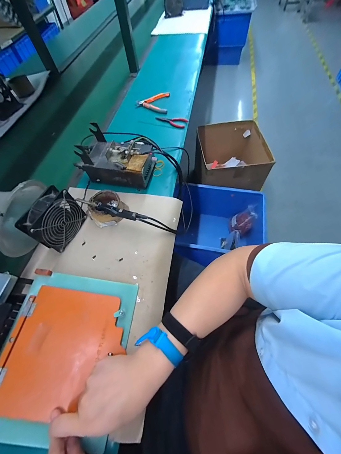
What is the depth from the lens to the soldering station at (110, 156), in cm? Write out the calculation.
Edges: (74, 145), (152, 174)
Actual size parallel to the image plane ≈ 24.4 cm
Size in pixels = √((152 − 74)² + (174 − 145)²) = 83 px
Focal length ≈ 190 px
Depth = focal length × actual size / size in pixels = 190 × 24.4 / 83 = 55.9 cm
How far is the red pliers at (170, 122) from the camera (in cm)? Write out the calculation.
Edges: (155, 117), (188, 122)
Actual size parallel to the image plane ≈ 12.3 cm
Size in pixels = √((188 − 155)² + (122 − 117)²) = 33 px
Depth = focal length × actual size / size in pixels = 190 × 12.3 / 33 = 70.8 cm
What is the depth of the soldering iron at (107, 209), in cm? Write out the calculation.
Edges: (74, 199), (146, 219)
Actual size parallel to the image plane ≈ 18.4 cm
Size in pixels = √((146 − 74)² + (219 − 199)²) = 75 px
Depth = focal length × actual size / size in pixels = 190 × 18.4 / 75 = 46.6 cm
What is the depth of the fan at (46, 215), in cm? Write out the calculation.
Edges: (68, 191), (30, 237)
Actual size parallel to the image plane ≈ 14.1 cm
Size in pixels = √((68 − 30)² + (237 − 191)²) = 60 px
Depth = focal length × actual size / size in pixels = 190 × 14.1 / 60 = 44.6 cm
